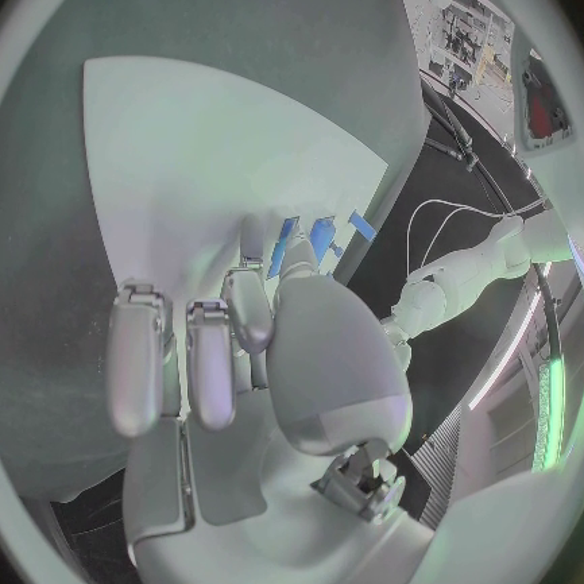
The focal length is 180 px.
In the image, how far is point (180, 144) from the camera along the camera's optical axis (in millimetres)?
58

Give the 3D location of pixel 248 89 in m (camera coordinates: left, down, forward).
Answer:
(0.019, -0.077, 0.064)

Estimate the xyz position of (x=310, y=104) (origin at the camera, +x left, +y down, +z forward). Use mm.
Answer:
(-14, -99, 95)

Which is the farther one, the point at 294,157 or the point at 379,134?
the point at 379,134

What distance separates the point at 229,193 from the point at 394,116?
0.876ft

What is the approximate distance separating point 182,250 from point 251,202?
0.050 m

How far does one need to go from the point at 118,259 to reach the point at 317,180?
0.510ft

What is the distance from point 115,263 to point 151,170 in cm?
4.2

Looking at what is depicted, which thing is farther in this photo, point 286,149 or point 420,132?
point 420,132

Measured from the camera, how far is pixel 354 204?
25.7 cm

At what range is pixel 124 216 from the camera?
5.6 centimetres

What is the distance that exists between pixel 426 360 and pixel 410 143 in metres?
0.910

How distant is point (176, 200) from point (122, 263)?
0.125ft

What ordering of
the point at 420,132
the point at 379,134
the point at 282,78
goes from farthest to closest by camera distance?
the point at 420,132 → the point at 379,134 → the point at 282,78

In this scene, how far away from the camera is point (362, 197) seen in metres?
0.269

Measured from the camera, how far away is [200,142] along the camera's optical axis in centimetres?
6.4

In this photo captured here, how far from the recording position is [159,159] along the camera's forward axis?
55 millimetres

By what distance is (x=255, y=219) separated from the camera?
11.9 centimetres

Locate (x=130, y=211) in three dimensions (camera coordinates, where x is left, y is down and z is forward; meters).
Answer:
(0.070, -0.028, 0.057)

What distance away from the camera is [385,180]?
32.5 cm

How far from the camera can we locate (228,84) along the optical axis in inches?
2.21

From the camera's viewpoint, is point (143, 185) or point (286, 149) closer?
point (143, 185)

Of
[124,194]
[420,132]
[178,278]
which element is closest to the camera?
[124,194]
